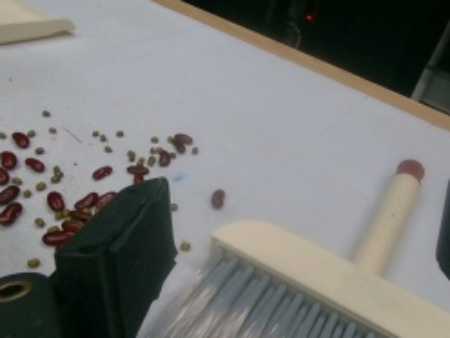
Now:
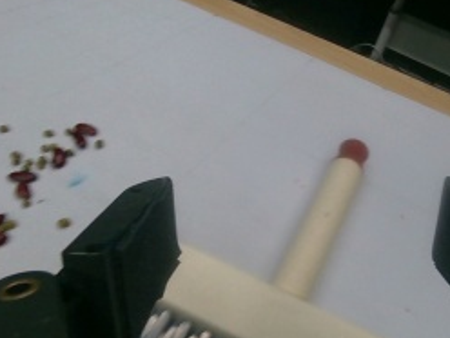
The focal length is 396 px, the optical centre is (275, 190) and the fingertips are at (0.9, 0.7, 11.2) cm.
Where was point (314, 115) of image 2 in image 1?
[373, 140]
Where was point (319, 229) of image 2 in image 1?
[387, 226]
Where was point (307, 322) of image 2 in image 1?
[386, 293]
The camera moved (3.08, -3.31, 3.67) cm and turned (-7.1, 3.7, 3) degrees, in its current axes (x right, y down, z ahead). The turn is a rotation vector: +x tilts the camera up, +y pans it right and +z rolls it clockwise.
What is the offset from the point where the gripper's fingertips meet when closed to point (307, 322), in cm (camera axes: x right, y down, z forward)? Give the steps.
Same point in image 1: (386, 293)
Lens distortion: small
Without the rotation = (386, 293) rotated by (7.1, -3.7, -3) degrees = (360, 236)
Parallax in y = 236 - 322 = -86 px
Pixels from centre = 236 - 190 = 46 px
Depth = (focal length × move down - pixels from centre × move ahead) / parallax = (396 × (-3.31) - 46 × 3.67) / (-86) = (-1310.76 - 168.82) / (-86) = -1479.58 / (-86) = 17.2 cm
Right of the camera = (x - centre x) × depth / focal length = (307 - 275) × 17.2 / 396 = 1.4 cm
Down from the camera = (y - centre y) × depth / focal length = (322 - 190) × 17.2 / 396 = 5.7 cm
Offset = (right, down, depth) - fingertips = (1.4, 5.7, 17.2) - (0.9, 0.7, 11.2) = (0.5, 5.0, 6.0) cm
Between the fingers? no
